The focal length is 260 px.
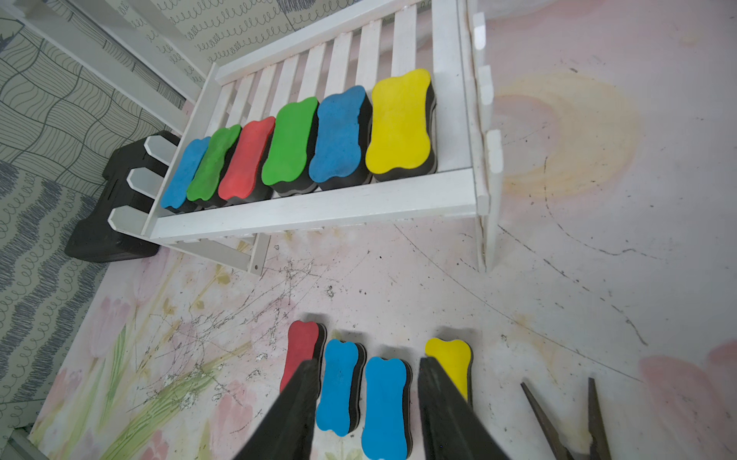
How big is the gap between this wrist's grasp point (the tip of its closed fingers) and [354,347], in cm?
16.5

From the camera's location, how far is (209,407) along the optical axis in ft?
1.016

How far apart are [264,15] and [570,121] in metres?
0.557

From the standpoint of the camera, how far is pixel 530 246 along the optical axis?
0.238 meters

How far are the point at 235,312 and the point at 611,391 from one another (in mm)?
387

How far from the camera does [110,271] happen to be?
1.683 ft

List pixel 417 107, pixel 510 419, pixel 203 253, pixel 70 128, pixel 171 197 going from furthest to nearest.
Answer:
pixel 70 128 → pixel 203 253 → pixel 171 197 → pixel 510 419 → pixel 417 107

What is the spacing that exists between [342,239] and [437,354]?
0.164 m

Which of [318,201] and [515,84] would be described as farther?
[515,84]

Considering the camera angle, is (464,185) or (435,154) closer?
(464,185)

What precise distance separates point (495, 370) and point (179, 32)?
1.439ft

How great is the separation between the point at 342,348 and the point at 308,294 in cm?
8.4

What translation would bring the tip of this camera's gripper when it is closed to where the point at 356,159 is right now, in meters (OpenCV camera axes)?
(-0.006, -0.087, 0.060)

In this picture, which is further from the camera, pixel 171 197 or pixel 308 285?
pixel 308 285

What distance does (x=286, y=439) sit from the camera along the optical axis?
6.2cm

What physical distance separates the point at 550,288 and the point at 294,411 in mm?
234

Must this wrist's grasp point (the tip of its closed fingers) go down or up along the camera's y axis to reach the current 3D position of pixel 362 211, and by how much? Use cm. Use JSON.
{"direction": "up", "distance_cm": 5.8}

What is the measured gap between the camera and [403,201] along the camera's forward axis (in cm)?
14.3

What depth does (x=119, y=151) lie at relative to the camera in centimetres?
55.1

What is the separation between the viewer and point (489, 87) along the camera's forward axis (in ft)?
0.379

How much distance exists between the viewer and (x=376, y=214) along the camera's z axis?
14.8cm

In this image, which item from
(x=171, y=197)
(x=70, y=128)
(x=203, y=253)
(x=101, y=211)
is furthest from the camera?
(x=70, y=128)

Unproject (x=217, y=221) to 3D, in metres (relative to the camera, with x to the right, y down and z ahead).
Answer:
(-0.116, -0.003, 0.203)

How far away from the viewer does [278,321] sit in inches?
12.43

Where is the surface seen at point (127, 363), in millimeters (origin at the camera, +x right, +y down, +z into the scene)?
(-365, 199, 396)

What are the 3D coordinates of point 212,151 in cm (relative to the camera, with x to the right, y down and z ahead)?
(-13.3, -6.0, 22.6)

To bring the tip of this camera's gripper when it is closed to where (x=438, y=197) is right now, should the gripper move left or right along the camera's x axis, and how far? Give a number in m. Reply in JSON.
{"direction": "right", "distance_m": 0.038}
